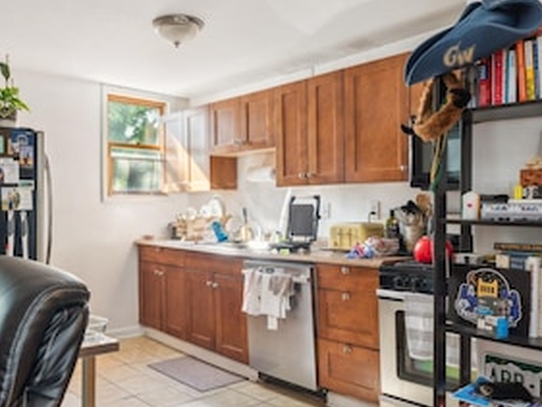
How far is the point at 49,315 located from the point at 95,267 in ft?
13.1

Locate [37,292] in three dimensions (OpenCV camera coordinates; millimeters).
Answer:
(-445, 169, 929)

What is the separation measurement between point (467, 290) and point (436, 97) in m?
0.68

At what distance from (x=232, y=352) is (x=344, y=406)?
38.6 inches

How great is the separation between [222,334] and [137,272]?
1.35 meters

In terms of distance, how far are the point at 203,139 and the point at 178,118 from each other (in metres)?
0.42

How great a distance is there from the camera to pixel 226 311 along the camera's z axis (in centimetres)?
413

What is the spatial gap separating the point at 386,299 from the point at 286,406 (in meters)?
1.02

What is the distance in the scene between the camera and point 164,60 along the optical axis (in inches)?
165

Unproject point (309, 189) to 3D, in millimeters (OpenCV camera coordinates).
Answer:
(279, -108, 4589)

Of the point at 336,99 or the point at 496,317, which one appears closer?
the point at 496,317

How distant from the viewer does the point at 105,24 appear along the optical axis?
3.30 m

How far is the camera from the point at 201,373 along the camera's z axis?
4.06 m

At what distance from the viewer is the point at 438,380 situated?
1965mm

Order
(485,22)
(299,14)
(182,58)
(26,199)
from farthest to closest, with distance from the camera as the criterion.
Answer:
1. (182,58)
2. (299,14)
3. (26,199)
4. (485,22)

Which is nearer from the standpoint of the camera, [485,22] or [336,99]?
[485,22]

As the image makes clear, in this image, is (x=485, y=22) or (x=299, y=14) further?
(x=299, y=14)

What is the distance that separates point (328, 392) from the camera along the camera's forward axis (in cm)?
355

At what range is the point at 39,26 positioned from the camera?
10.7 ft

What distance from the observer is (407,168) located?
3535mm

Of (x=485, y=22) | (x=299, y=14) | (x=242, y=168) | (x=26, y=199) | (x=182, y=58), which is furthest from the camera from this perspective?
(x=242, y=168)

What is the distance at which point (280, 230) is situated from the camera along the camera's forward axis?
4.74 metres

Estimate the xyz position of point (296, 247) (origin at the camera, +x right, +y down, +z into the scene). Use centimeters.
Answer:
(15, 35, 415)
